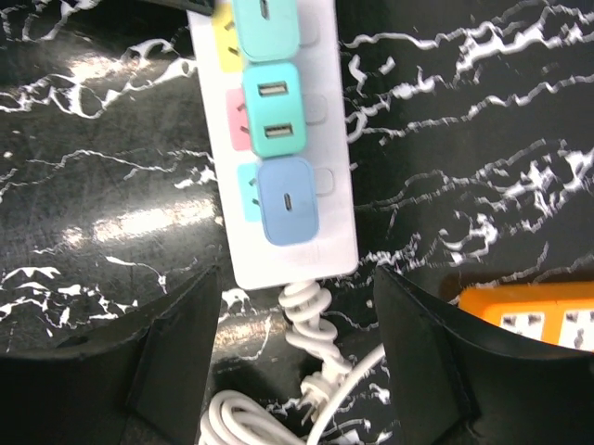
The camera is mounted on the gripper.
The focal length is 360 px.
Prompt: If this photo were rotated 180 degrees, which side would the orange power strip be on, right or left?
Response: Left.

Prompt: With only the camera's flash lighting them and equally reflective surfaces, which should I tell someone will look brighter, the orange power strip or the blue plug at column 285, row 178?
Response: The blue plug.

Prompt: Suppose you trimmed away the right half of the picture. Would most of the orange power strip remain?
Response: No.

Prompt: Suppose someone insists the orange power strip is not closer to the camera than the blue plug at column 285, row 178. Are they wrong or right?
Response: Right.

